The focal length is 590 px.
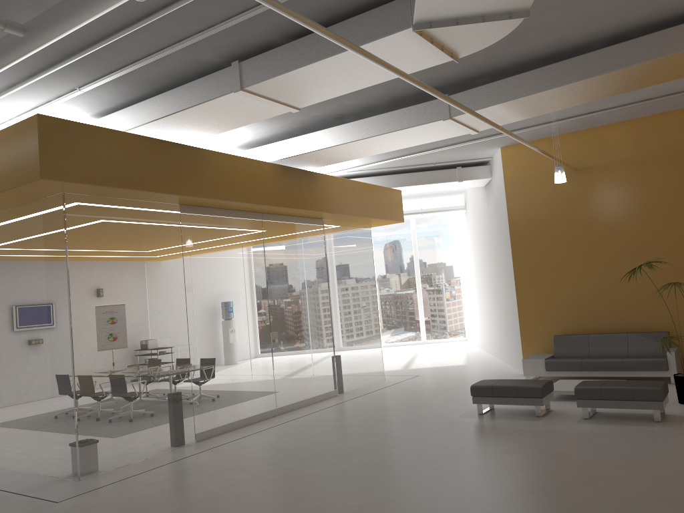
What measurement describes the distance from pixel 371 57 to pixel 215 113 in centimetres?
274

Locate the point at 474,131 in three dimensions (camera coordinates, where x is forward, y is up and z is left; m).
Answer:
(8.47, 1.79, -1.90)

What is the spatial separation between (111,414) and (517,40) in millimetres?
6411

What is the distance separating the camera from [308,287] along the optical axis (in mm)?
10555

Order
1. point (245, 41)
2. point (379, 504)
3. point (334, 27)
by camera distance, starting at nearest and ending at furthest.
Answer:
1. point (379, 504)
2. point (334, 27)
3. point (245, 41)

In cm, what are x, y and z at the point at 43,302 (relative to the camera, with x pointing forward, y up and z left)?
(706, -55, 355)

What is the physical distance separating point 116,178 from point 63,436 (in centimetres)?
303

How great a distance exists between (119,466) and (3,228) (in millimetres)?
3381

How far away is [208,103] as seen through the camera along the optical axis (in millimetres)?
6716

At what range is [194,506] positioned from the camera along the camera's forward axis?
5449mm

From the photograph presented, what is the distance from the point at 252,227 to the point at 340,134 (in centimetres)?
208

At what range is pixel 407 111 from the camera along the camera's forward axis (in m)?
8.11

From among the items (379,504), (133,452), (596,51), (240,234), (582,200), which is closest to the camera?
(379,504)

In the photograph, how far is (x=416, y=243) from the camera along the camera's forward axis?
19.9 m

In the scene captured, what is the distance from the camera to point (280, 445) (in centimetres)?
751

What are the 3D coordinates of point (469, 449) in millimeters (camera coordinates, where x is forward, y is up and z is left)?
(6572, -2138, -1419)

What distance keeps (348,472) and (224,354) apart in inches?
128

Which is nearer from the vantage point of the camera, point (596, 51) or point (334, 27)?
point (334, 27)

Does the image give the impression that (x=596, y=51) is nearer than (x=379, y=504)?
No

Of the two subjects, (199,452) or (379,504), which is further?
(199,452)

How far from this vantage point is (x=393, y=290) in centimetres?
1988

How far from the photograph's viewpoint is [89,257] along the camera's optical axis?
706 centimetres

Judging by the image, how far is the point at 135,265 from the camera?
24.9 ft
